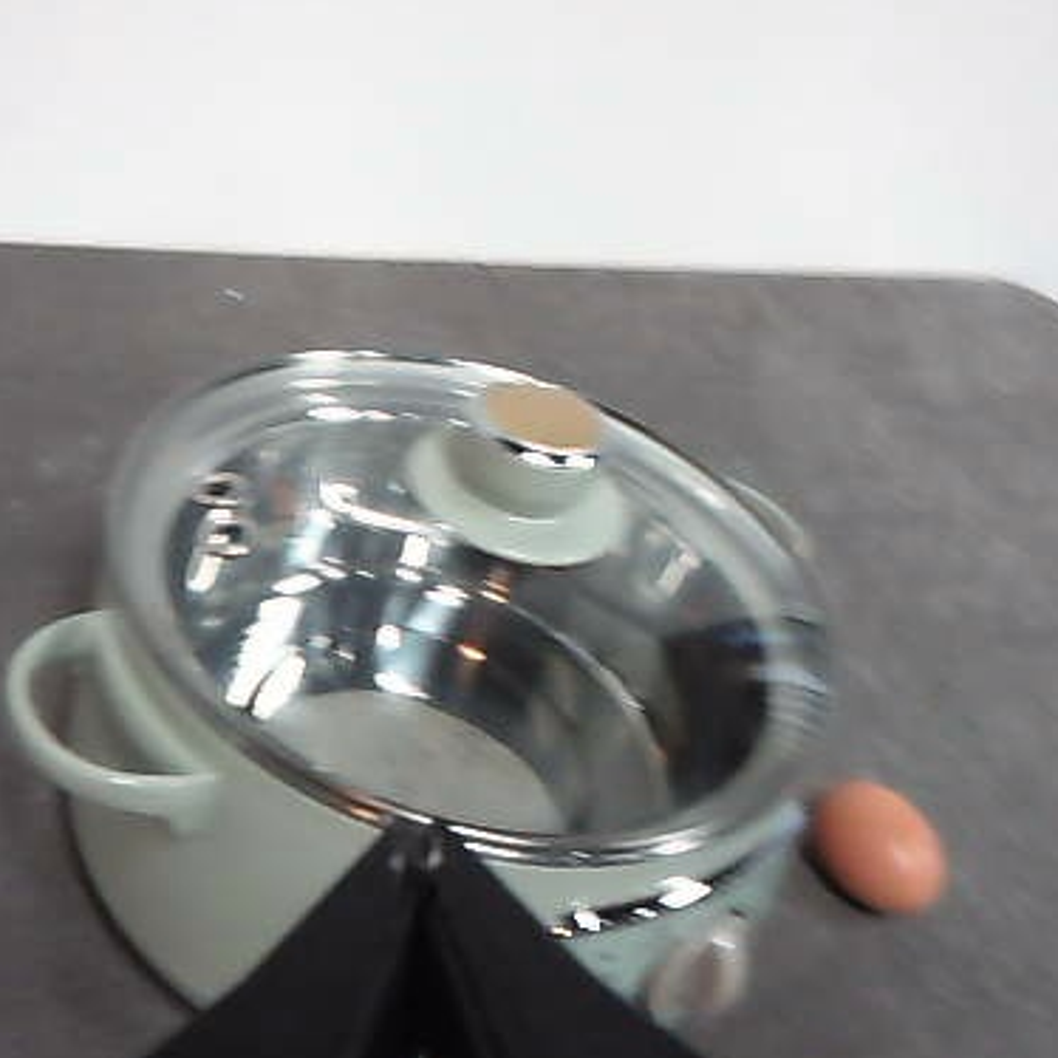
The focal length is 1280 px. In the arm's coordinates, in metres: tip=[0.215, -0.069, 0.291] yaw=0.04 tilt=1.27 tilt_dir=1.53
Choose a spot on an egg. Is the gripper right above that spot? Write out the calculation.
Egg: pixel (881, 850)
Spot straight below the gripper: below the picture
Error right in the picture ≈ 0.243 m
Error up in the picture ≈ 0.249 m
Picture right, in the arm's axes = (cos(yaw), sin(yaw)) = (cos(0.04), sin(0.04)) = (0.999, 0.040)
Picture up, in the arm's axes = (-sin(yaw), cos(yaw)) = (-0.040, 0.999)
Move = error right × picture right + error up × picture up = 0.243 × (0.999, 0.040) + 0.249 × (-0.040, 0.999) = (0.233, 0.258) m
Goal = tip + move = (0.215, -0.069) + (0.233, 0.258) = (0.448, 0.189) m
Length of the move = √(0.233² + 0.258²) = 0.348 m
Lined up (within 0.02 m)? 0.348 ≥ 0.02, so no
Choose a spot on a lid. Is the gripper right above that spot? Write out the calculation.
Lid: pixel (468, 606)
Spot straight below the gripper: below the picture
Error right in the picture ≈ 0.072 m
Error up in the picture ≈ 0.323 m
Picture right, in the arm's axes = (cos(yaw), sin(yaw)) = (cos(0.04), sin(0.04)) = (0.999, 0.040)
Picture up, in the arm's axes = (-sin(yaw), cos(yaw)) = (-0.040, 0.999)
Move = error right × picture right + error up × picture up = 0.072 × (0.999, 0.040) + 0.323 × (-0.040, 0.999) = (0.059, 0.326) m
Goal = tip + move = (0.215, -0.069) + (0.059, 0.326) = (0.274, 0.257) m
Length of the move = √(0.059² + 0.326²) = 0.331 m
Lined up (within 0.02 m)? 0.331 ≥ 0.02, so no
